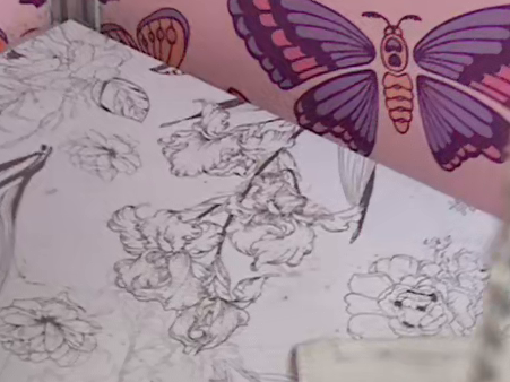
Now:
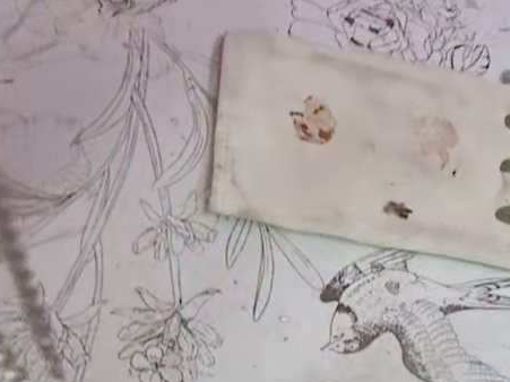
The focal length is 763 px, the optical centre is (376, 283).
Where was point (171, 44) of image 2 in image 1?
[250, 369]
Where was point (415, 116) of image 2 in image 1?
out of view
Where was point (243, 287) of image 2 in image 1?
out of view
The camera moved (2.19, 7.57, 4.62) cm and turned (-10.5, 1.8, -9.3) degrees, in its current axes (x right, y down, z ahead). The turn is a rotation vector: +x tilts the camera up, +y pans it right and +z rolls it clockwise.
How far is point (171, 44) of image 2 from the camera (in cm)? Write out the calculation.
Match in image 1: (250, 369)
Lens distortion: small, but non-square pixels can throw off triangulation
Estimated depth ≈ 43.3 cm
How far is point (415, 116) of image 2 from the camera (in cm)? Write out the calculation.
Match in image 1: out of view, so can't triangulate
Estimated depth ≈ 44.8 cm
